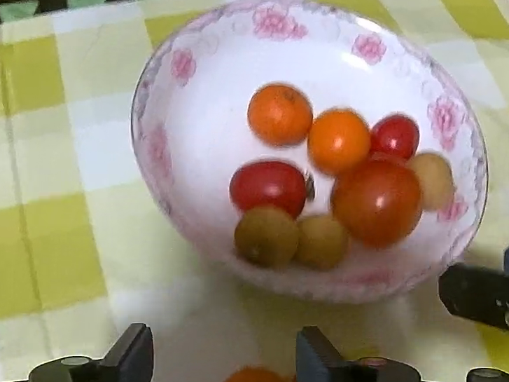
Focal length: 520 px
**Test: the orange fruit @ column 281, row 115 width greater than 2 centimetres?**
Yep.

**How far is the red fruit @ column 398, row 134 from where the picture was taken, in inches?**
Around 9.9 inches.

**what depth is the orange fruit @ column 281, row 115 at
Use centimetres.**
Around 24.7 centimetres.

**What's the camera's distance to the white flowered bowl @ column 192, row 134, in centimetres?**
Around 25.8 centimetres.

